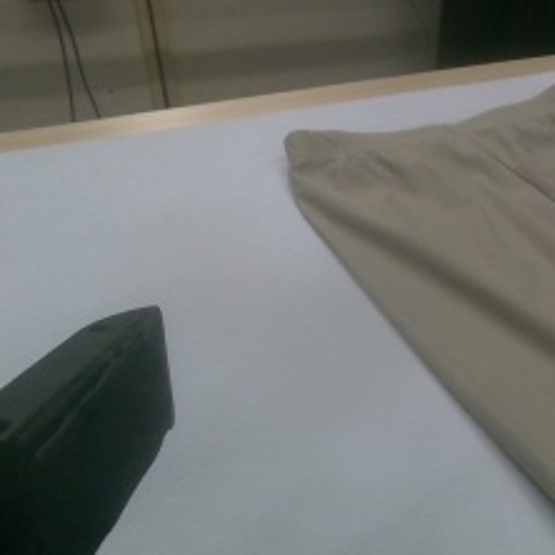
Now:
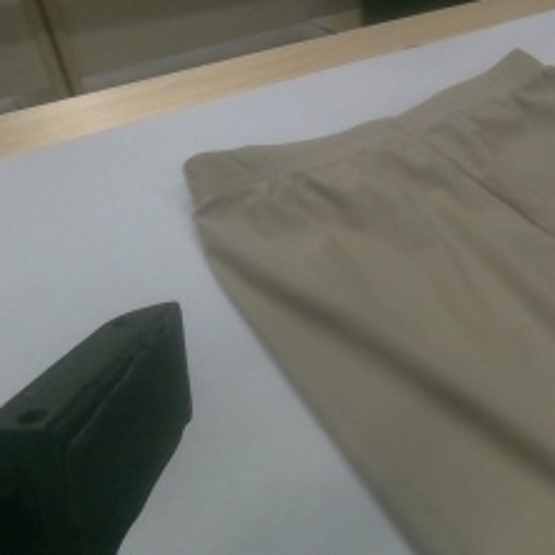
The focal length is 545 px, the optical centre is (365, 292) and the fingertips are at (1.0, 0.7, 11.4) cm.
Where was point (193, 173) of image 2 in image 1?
[291, 143]
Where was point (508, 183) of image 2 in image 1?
[536, 172]
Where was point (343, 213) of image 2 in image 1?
[402, 180]
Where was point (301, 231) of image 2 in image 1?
[368, 188]
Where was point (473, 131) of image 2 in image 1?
[513, 137]
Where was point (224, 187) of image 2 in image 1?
[313, 154]
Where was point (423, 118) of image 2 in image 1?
[474, 126]
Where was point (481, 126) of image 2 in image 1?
[520, 134]
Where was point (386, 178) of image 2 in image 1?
[438, 161]
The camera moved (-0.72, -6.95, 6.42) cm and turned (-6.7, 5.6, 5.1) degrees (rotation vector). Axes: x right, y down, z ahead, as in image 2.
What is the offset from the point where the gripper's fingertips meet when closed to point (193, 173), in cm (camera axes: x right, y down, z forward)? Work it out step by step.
Match in image 1: (291, 143)
Lens distortion: small
Without the rotation = (291, 143) rotated by (6.7, -5.6, -5.1) degrees = (215, 78)
Disparity in y = 78 − 173 = -95 px
Pixels from centre = 78 − 292 = -214 px
Depth = (focal length × move down − pixels from centre × move ahead) / disparity = (545 × (-6.95) − (-214) × 6.42) / (-95) = (-3787.75 − (-1373.88)) / (-95) = -2413.87 / (-95) = 25.4 cm
Right of the camera = (x − centre x) × depth / focal length = (193 − 365) × 25.4 / 545 = -8.0 cm
Down from the camera = (y − centre y) × depth / focal length = (173 − 292) × 25.4 / 545 = -5.5 cm
From the fingertips = (right, down, depth) − fingertips = (-8.0, -5.5, 25.4) − (1.0, 0.7, 11.4) = (-9.0, -6.2, 14.0) cm
Would closing now pinch that exact spot? no
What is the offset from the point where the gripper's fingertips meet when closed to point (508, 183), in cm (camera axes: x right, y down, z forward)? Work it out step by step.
Match in image 1: (536, 172)
Lens distortion: small
Without the rotation = (536, 172) rotated by (6.7, -5.6, -5.1) degrees = (470, 94)
Disparity in y = 94 − 183 = -89 px
Pixels from centre = 94 − 292 = -198 px
Depth = (focal length × move down − pixels from centre × move ahead) / disparity = (545 × (-6.95) − (-198) × 6.42) / (-89) = (-3787.75 − (-1271.16)) / (-89) = -2516.59 / (-89) = 28.3 cm
Right of the camera = (x − centre x) × depth / focal length = (508 − 365) × 28.3 / 545 = 7.4 cm
Down from the camera = (y − centre y) × depth / focal length = (183 − 292) × 28.3 / 545 = -5.7 cm
From the fingertips = (right, down, depth) − fingertips = (7.4, -5.7, 28.3) − (1.0, 0.7, 11.4) = (6.4, -6.4, 16.9) cm
Would closing now pinch that exact spot? no
